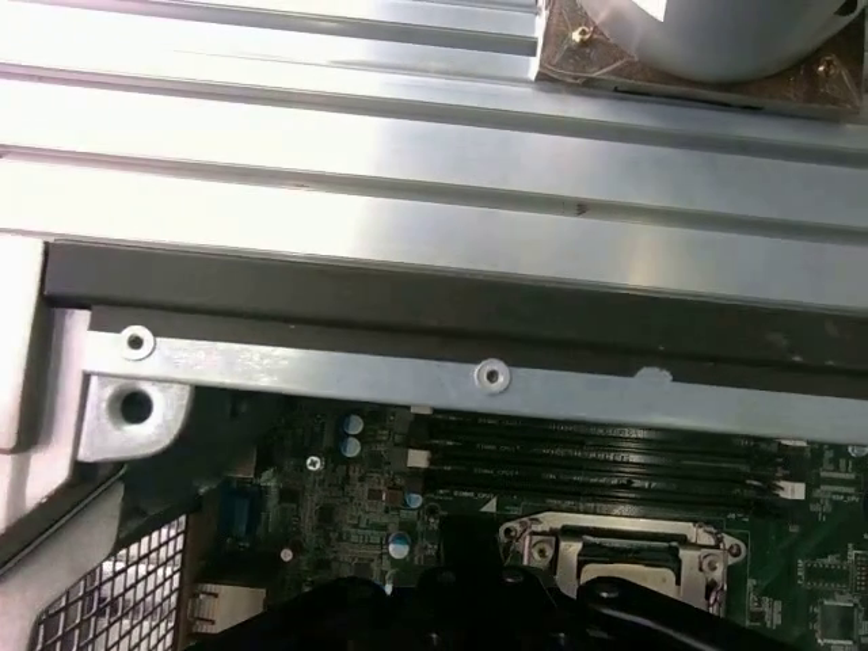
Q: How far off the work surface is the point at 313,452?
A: 2.0 centimeters
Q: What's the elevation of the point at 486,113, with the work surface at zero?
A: 0.0 centimeters
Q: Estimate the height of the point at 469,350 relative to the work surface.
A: 17.0 centimeters
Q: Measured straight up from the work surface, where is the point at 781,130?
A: 0.0 centimeters
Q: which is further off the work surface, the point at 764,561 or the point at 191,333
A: The point at 191,333
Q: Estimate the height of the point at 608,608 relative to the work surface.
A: 13.9 centimeters
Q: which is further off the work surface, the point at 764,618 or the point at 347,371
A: The point at 347,371
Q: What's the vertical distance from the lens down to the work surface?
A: 24.6 centimeters
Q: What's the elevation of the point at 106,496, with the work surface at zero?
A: 15.4 centimeters
